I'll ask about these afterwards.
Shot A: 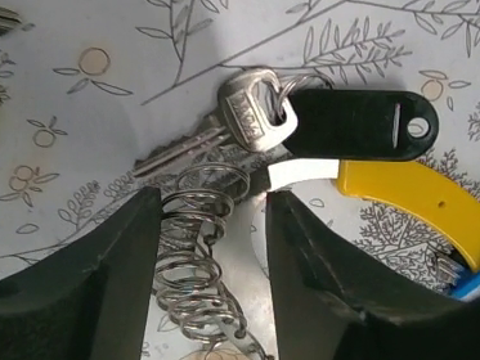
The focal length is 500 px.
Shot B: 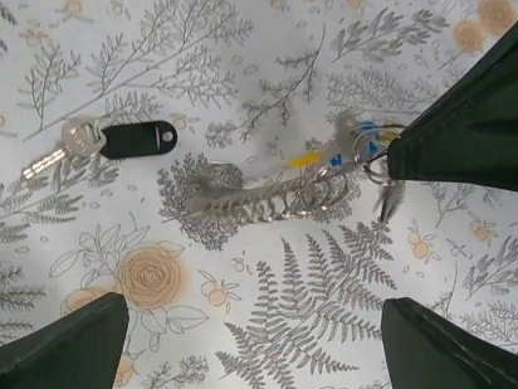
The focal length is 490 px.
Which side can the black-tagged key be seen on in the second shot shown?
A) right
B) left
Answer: B
